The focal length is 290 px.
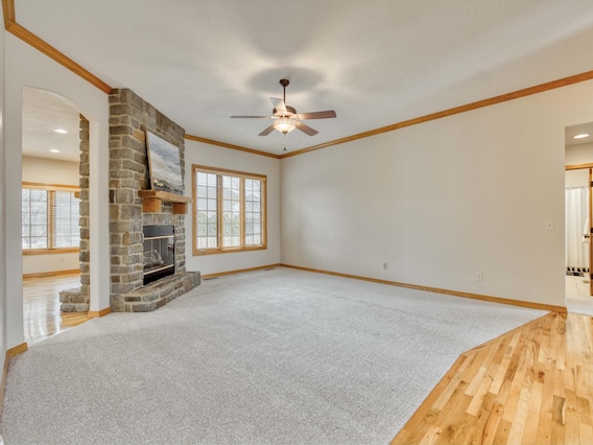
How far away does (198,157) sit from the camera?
6.16 metres

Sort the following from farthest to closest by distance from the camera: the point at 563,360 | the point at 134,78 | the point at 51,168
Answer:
the point at 51,168 > the point at 134,78 > the point at 563,360

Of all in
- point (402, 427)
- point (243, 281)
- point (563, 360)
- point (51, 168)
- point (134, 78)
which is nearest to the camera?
point (402, 427)

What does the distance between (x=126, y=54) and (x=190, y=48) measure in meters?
0.75

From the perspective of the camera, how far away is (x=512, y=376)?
7.14 feet

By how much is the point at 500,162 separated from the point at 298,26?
11.2ft

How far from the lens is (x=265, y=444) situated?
1573mm

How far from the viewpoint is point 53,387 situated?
2.20 meters

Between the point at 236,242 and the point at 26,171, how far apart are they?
16.9 feet

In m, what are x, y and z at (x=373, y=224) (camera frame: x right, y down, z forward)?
(1.54, 0.03, 5.70)

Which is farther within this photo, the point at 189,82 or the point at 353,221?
the point at 353,221

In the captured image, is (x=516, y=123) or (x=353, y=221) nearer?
(x=516, y=123)

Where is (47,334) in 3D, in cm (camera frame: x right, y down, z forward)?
(-269, 122, 324)

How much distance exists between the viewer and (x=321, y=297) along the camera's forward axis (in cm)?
458

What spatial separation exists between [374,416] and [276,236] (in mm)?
6043

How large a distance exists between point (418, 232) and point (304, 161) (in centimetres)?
331

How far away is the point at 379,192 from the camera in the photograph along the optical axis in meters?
5.59

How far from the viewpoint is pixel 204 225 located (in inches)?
249

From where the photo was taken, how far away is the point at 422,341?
2.86 meters

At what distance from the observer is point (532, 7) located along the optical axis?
2.33m

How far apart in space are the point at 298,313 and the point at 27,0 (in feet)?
12.9

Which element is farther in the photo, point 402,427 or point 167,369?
point 167,369

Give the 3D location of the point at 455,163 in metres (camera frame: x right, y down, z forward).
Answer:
(2.56, -0.94, 4.53)
